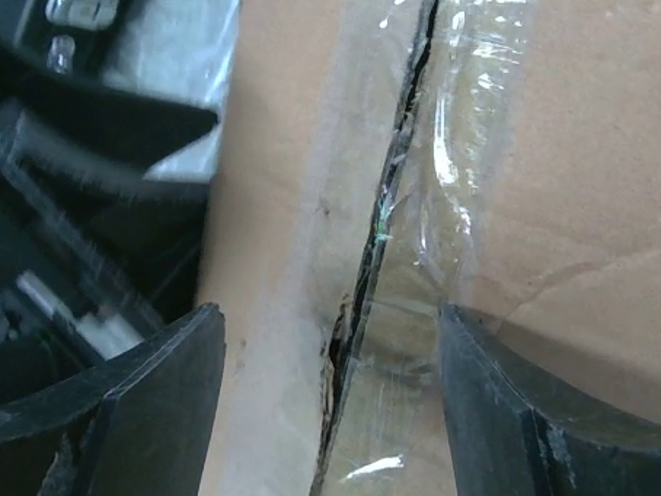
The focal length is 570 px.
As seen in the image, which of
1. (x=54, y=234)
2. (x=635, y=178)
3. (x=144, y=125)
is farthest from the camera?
(x=144, y=125)

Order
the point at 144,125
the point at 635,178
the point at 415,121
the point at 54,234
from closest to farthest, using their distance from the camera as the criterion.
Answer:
1. the point at 635,178
2. the point at 415,121
3. the point at 54,234
4. the point at 144,125

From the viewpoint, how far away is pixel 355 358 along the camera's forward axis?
0.15 meters

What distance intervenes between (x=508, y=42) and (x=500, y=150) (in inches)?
0.88

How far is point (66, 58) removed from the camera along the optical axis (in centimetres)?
37.7

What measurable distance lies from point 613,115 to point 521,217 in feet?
0.09

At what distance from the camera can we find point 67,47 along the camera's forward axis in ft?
1.22

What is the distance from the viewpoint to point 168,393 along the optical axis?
4.19 inches

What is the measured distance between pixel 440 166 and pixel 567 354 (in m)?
0.05

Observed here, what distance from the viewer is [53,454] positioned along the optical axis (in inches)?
2.64

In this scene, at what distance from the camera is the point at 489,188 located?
0.400 ft

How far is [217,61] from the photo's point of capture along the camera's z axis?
0.34 m

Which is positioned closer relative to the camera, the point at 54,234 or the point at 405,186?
the point at 405,186

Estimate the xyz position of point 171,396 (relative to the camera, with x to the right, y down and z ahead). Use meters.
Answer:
(-0.030, 0.028, 0.107)

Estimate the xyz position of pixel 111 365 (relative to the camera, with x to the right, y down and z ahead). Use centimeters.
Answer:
(-3.9, 2.1, 10.3)

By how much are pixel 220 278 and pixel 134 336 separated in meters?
0.04

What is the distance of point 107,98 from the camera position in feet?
0.85

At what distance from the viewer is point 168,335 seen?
0.396 feet

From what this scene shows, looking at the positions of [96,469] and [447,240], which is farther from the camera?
[447,240]

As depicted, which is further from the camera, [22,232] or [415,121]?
[22,232]

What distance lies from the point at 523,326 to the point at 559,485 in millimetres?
63

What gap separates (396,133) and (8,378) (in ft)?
1.43

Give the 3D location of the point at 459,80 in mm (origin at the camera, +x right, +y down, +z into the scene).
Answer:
(28, -37, 124)
